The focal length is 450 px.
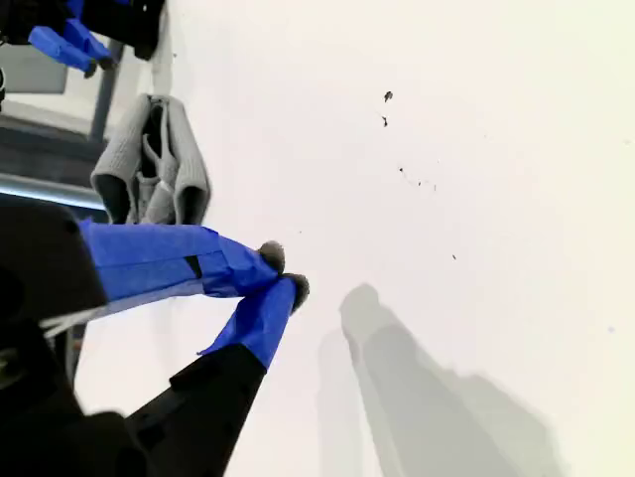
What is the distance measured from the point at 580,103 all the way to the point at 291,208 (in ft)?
0.414

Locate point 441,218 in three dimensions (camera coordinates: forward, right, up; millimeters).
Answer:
(130, 35, 6)

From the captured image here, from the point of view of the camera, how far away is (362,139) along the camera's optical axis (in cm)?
16.7

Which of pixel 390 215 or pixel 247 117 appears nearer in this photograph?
pixel 390 215

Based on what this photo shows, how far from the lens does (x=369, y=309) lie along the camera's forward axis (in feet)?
0.489

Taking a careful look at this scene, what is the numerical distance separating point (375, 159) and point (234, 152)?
0.136 metres

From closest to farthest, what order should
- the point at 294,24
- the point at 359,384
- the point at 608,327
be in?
the point at 608,327 < the point at 359,384 < the point at 294,24

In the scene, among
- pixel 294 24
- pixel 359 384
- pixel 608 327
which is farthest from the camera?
pixel 294 24

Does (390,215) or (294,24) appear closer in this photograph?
(390,215)

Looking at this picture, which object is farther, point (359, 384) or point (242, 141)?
point (242, 141)

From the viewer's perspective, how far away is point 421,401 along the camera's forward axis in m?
0.126

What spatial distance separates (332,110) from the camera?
188 mm

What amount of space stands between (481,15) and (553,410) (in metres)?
0.106

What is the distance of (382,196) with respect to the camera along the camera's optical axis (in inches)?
6.02

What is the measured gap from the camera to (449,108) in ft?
0.439

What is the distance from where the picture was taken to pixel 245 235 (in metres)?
0.240

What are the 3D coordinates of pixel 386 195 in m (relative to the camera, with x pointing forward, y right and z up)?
(0.151, 0.022, 0.014)

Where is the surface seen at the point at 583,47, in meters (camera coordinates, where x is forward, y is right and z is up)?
(0.103, 0.060, 0.044)

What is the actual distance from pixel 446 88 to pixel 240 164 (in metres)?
0.152

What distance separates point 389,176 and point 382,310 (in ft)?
0.147

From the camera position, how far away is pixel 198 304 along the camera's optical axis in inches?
10.78

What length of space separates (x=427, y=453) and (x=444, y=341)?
1.19 inches

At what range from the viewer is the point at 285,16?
245 millimetres
